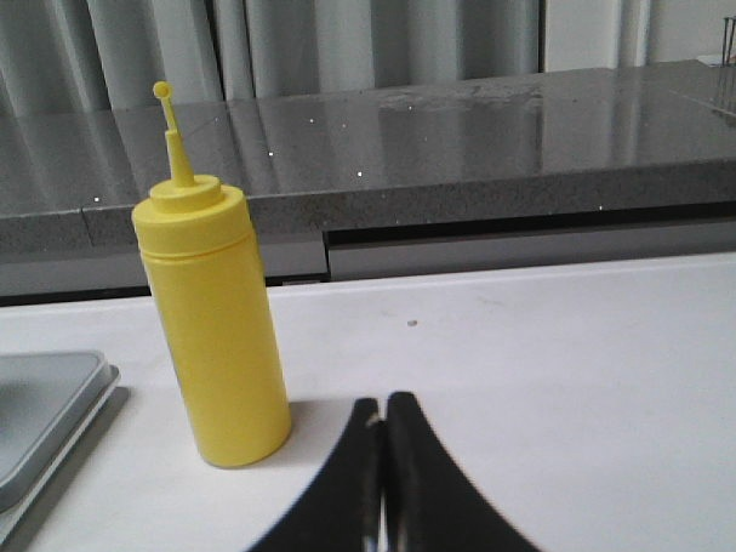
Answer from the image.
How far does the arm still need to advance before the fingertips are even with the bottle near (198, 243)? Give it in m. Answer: Roughly 0.197 m ahead of the tips.
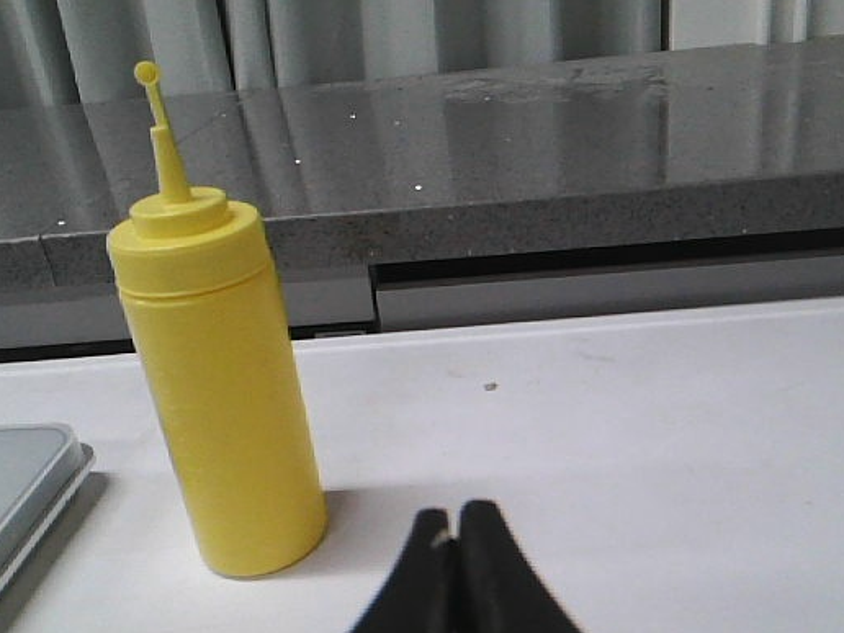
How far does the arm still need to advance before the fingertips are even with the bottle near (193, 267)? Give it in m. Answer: Roughly 0.197 m ahead of the tips.
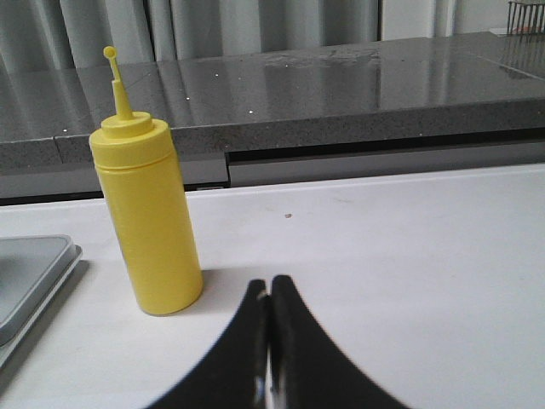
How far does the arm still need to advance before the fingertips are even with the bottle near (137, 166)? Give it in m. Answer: Roughly 0.198 m ahead of the tips.
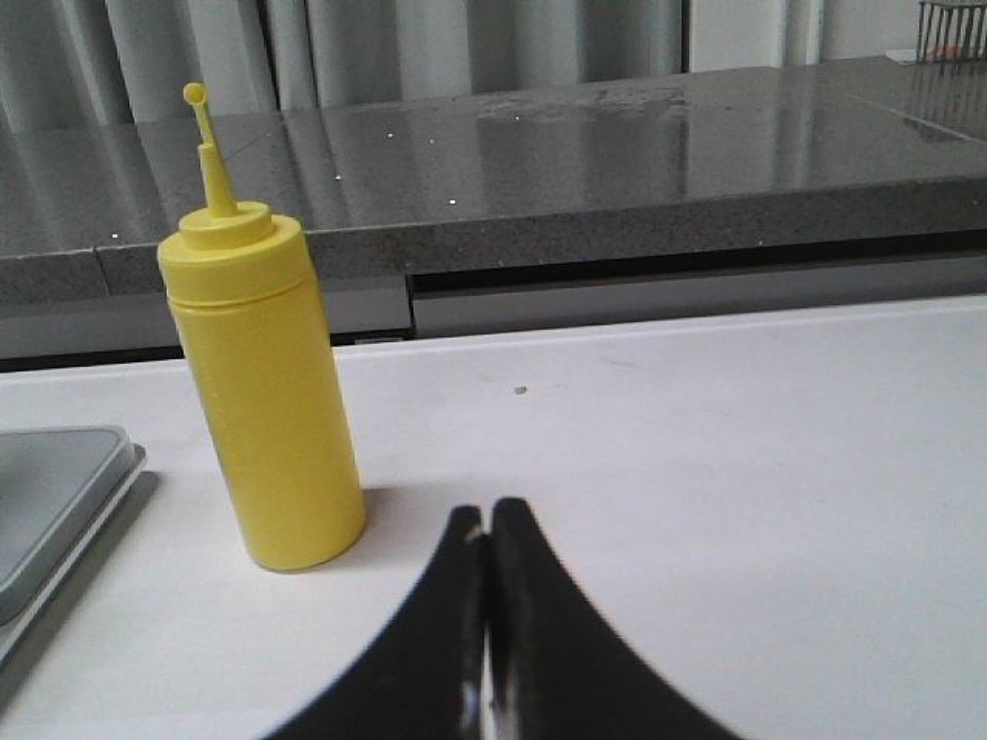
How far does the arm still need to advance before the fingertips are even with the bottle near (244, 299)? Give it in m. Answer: Roughly 0.197 m ahead of the tips.
